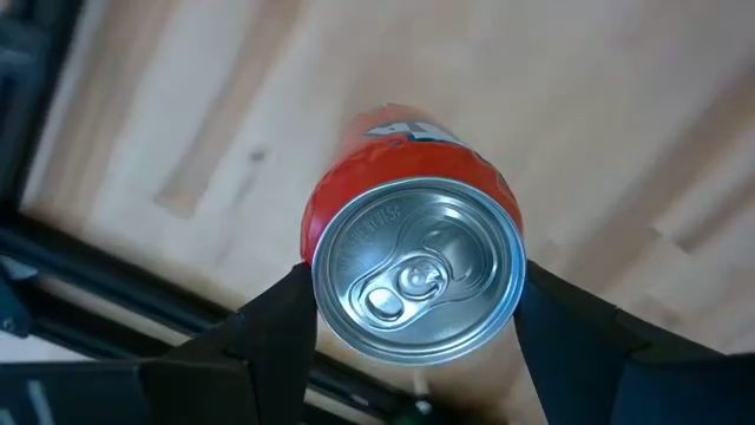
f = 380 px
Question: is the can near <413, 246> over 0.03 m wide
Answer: yes

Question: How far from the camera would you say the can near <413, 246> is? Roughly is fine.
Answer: ~4 in

